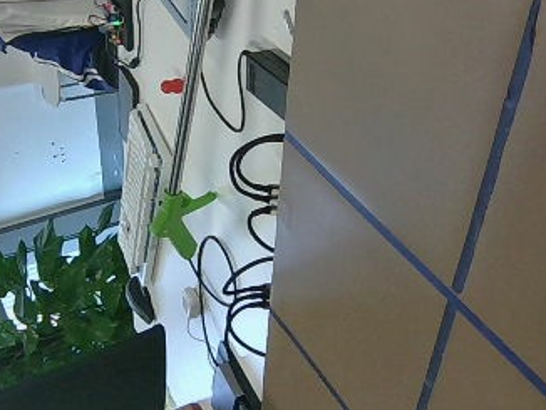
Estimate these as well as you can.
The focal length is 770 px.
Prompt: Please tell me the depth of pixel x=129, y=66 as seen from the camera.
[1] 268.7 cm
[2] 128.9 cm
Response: [2]

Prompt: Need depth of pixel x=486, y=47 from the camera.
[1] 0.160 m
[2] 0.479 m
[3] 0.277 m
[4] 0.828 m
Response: [2]

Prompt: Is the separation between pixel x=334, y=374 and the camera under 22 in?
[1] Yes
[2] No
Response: [2]

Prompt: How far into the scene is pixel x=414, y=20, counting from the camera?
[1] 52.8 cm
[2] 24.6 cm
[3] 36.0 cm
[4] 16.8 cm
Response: [1]

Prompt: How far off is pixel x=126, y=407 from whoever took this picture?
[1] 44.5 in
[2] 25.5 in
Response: [1]

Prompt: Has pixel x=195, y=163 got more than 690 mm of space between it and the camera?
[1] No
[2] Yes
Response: [2]

